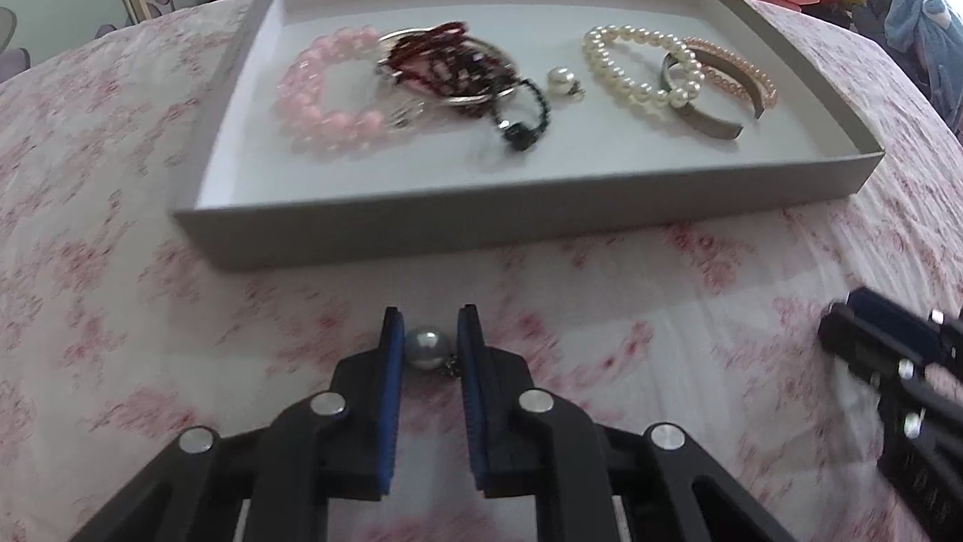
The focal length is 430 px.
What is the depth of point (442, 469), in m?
0.103
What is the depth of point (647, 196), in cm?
12.8
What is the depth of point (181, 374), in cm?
11.8
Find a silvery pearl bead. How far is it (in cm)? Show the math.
Location: (428, 346)
Endpoints: (430, 328), (430, 372)
Size in pixels = 372 - 328 = 44 px
True size ~ 1.3 cm
Distance from the camera = focal length * true size / size in pixels = 430 * 1.3 / 44 = 12.7 cm
